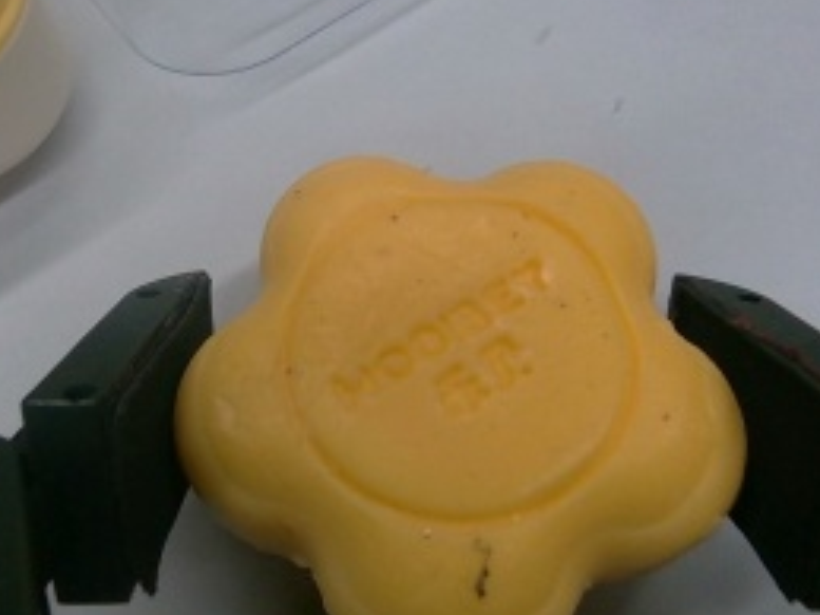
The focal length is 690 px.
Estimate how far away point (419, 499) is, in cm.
6.1
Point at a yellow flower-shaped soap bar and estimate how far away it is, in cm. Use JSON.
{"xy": [460, 429], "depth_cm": 6.3}
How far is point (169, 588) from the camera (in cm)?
9.7
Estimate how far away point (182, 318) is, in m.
0.081
